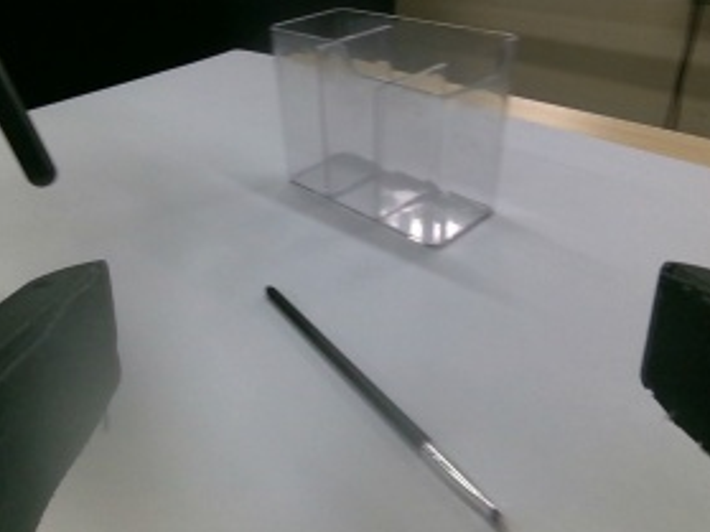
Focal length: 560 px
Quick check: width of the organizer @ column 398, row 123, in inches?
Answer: ~5.2 inches
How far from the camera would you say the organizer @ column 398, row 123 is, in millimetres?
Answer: ~273 millimetres
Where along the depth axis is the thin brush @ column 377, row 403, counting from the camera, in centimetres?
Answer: ~21.1 centimetres
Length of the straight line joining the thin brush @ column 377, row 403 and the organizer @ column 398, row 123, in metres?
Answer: ~0.137 metres
